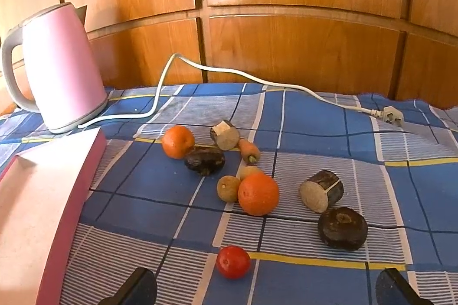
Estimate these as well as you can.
- After swapping the positions of the red tomato at (231, 260) and the dark round fruit at (342, 228) in an editor, which side of the red tomato at (231, 260) is the dark round fruit at (342, 228) on, right or left?
Options: left | right
- left
- Once the photo is flipped left to right, which side of the frame holds the dark round fruit at (342, 228), right or left?
Options: left | right
- left
